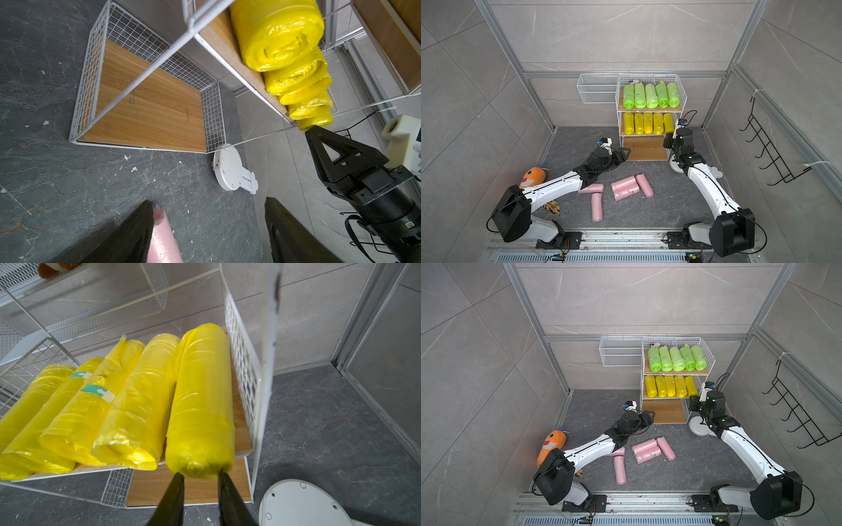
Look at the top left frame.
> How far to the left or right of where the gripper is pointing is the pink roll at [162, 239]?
Something like 2.9 inches to the left.
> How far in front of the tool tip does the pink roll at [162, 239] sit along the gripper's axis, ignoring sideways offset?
2.7 inches or so.
